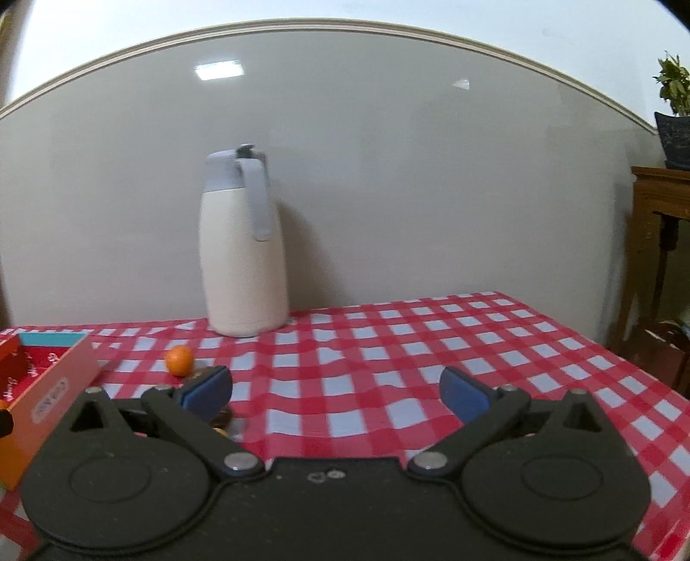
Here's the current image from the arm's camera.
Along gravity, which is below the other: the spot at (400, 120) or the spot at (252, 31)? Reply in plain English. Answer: Of the spot at (400, 120) and the spot at (252, 31), the spot at (400, 120) is lower.
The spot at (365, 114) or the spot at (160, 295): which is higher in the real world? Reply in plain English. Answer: The one that's higher is the spot at (365, 114).
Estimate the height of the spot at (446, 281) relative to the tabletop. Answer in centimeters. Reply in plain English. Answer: Measured up from the tabletop, the spot at (446, 281) is at 1.6 centimetres.
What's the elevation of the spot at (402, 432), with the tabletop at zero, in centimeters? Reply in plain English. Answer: Measured up from the tabletop, the spot at (402, 432) is at 0.0 centimetres.
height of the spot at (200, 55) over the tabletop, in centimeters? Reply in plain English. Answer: Relative to the tabletop, the height of the spot at (200, 55) is 48.6 centimetres.
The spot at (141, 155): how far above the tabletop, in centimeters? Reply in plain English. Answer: Relative to the tabletop, the height of the spot at (141, 155) is 30.1 centimetres.
